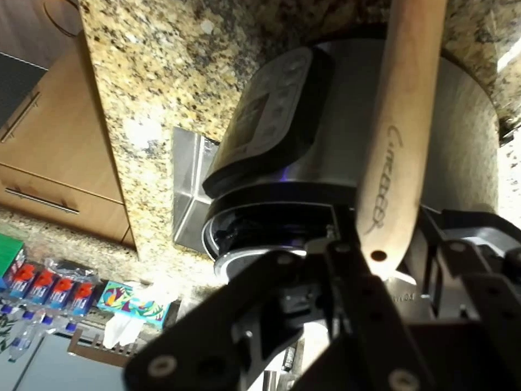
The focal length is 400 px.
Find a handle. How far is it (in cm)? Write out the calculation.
Position in the image: (389, 194)
Opposite edges: (373, 130), (428, 139)
Size in pixels = √((428 - 373)² + (139 - 130)²) = 56 px
True size ≈ 2.0 cm
Distance from the camera = focal length × true size / size in pixels = 400 × 2.0 / 56 = 14.3 cm
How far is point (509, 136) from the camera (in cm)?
39.5
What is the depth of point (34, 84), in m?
1.995
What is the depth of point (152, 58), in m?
0.438
